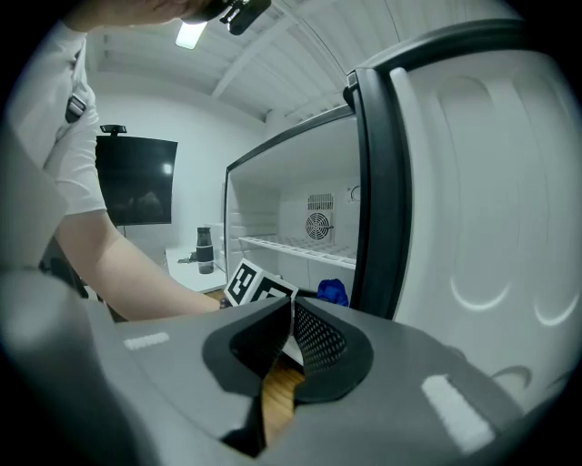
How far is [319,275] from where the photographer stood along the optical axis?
42.7cm

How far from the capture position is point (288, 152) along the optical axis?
0.24 metres

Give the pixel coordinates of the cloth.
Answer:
(334,291)

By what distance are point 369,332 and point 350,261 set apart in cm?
16.1

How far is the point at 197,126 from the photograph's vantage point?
1275mm

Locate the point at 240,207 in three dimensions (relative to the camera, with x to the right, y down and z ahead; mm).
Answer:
(-166, -73, 411)

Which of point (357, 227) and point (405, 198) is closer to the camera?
point (405, 198)

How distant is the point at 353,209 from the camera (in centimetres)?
34.8

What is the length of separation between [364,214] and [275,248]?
0.23 metres

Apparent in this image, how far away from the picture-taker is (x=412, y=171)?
64 millimetres

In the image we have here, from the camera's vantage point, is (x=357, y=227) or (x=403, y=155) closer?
(x=403, y=155)

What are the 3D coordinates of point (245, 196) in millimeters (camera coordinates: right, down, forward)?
(-155, -109, 418)

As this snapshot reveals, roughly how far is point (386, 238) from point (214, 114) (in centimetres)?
236.6

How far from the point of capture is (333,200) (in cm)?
38.7

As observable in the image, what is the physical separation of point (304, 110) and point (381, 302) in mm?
2835

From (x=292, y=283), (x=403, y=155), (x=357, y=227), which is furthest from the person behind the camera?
(x=292, y=283)

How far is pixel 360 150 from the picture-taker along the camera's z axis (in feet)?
0.32

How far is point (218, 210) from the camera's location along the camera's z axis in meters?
1.62
